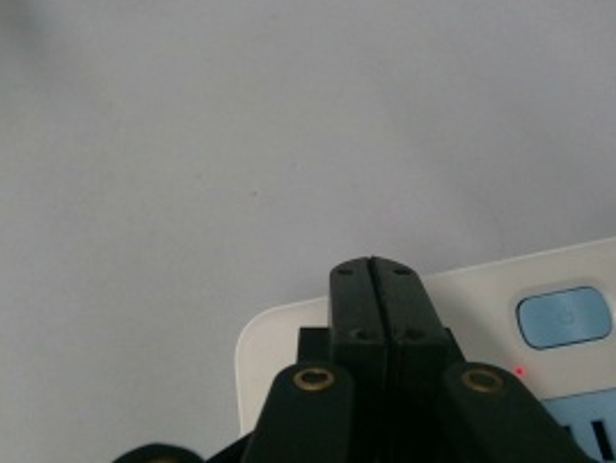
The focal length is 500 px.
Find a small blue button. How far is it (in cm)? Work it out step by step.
Position in the image: (562, 317)
Edge pixels: (520, 327), (607, 309)
Apparent size = √((607 − 520)² + (327 − 309)²) = 89 px
Actual size ≈ 1.8 cm
Depth = focal length × actual size ÷ apparent size = 500 × 1.8 ÷ 89 = 10.1 cm
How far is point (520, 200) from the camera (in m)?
0.14
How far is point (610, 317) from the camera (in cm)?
10.3
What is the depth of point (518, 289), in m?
0.11
